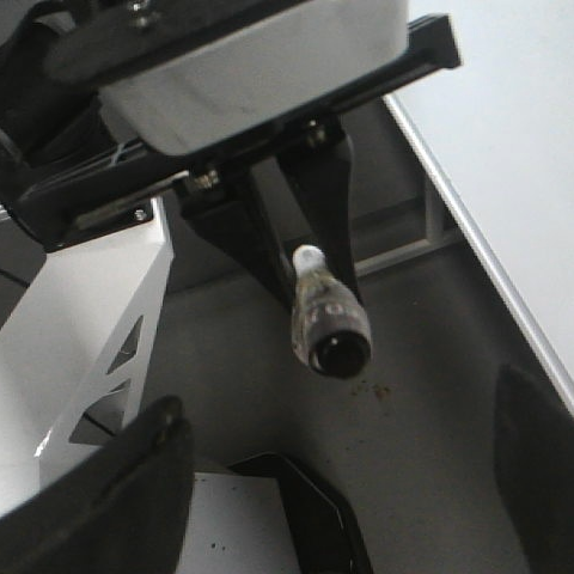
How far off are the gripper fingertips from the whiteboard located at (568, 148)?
~408 mm
